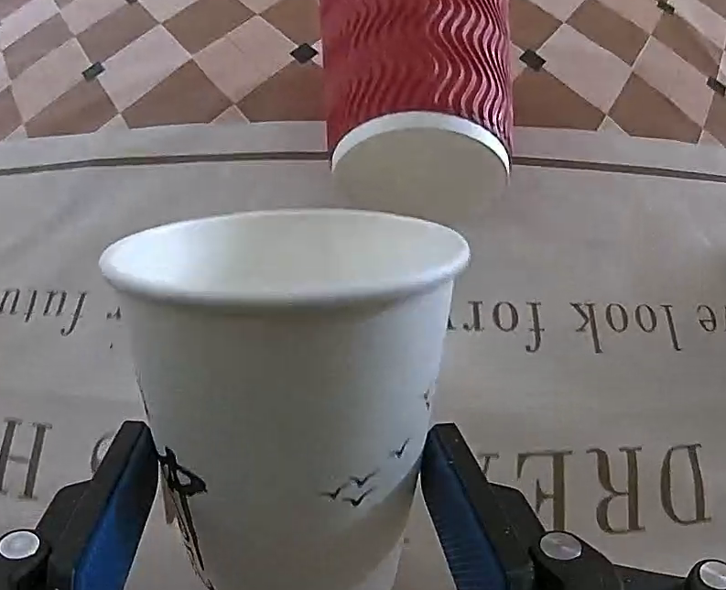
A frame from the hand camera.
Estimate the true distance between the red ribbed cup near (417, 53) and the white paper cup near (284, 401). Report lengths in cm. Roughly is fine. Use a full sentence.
Measured in 3D, the distance from the red ribbed cup near (417, 53) to the white paper cup near (284, 401) is 13 cm.
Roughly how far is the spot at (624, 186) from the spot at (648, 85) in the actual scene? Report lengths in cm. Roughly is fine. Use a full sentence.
The segment joining the spot at (624, 186) and the spot at (648, 85) has a length of 9 cm.
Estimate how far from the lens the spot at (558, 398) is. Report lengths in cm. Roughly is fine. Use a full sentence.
The z-distance from the camera to the spot at (558, 398) is 18 cm.
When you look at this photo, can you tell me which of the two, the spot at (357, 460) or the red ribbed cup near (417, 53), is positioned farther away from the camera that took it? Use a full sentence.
Between the spot at (357, 460) and the red ribbed cup near (417, 53), the object deeper in the scene is the red ribbed cup near (417, 53).
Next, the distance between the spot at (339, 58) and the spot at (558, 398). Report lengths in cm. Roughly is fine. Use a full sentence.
The distance of the spot at (339, 58) from the spot at (558, 398) is about 14 cm.
